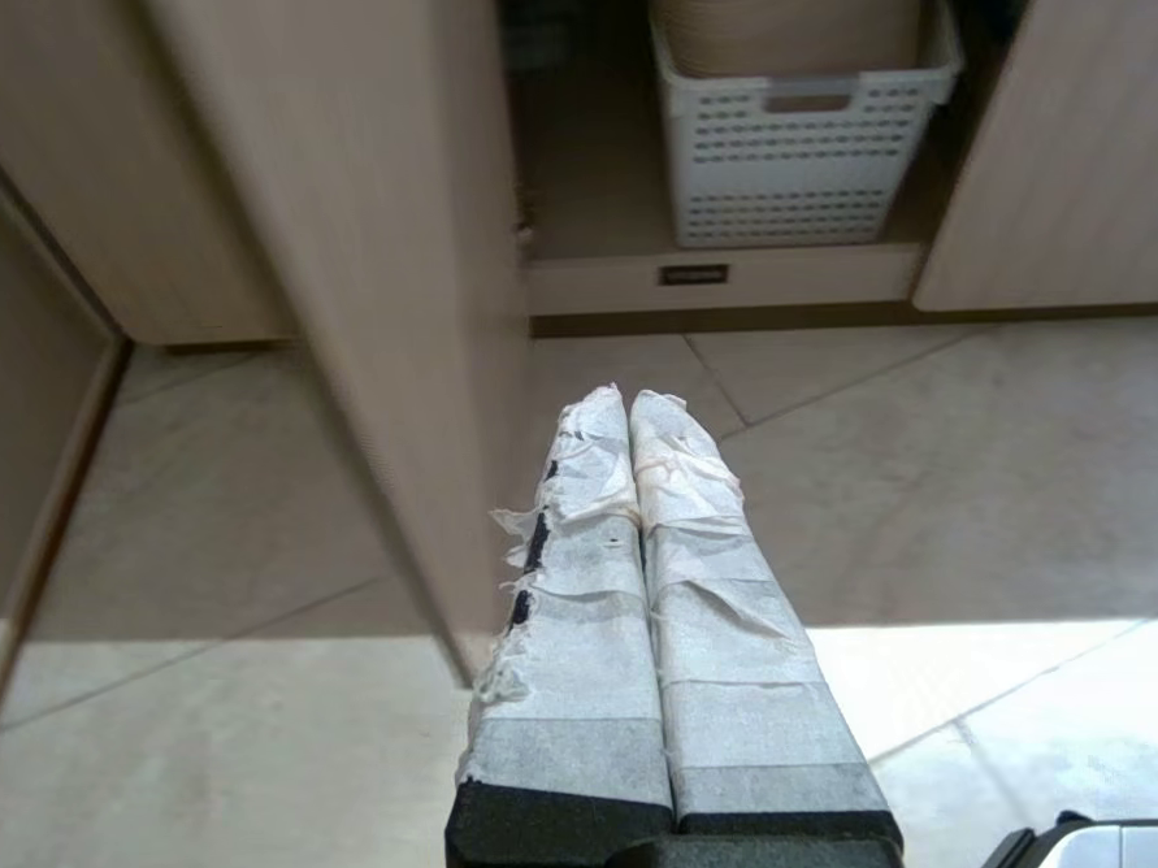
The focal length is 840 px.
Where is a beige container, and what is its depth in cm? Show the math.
Position in the image: (737, 35)
Opposite edges: (664, 36), (918, 36)
Apparent size = 918 - 664 = 254 px
Real size: about 23.3 cm
Depth = focal length * real size / apparent size = 840 * 23.3 / 254 = 77.1 cm
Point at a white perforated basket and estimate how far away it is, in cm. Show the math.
Position in the image: (783, 174)
Opposite edges: (667, 146), (929, 115)
Apparent size = sqrt((929 - 667)^2 + (146 - 115)^2) = 264 px
Real size: about 23.6 cm
Depth = focal length * real size / apparent size = 840 * 23.6 / 264 = 75.1 cm
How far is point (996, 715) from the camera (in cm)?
69.2
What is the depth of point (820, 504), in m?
0.811
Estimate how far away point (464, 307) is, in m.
0.563
